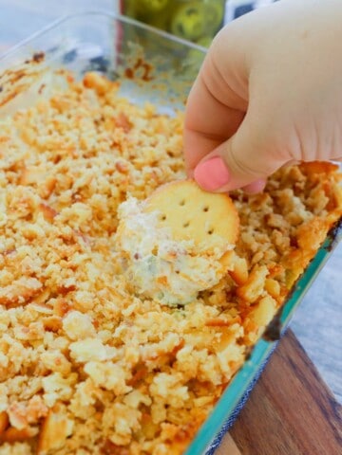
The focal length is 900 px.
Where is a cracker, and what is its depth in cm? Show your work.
Pixel: (195, 212)
Edge pixels: (150, 196), (237, 229)
Span in pixels = √((237 − 150)² + (229 − 196)²) = 93 px
True span ≈ 4.2 cm
Distance from the camera = focal length × true span ÷ span in pixels = 900 × 4.2 ÷ 93 = 40.6 cm
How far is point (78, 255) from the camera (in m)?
0.402
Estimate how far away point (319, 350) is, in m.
0.458
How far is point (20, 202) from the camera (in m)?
0.424
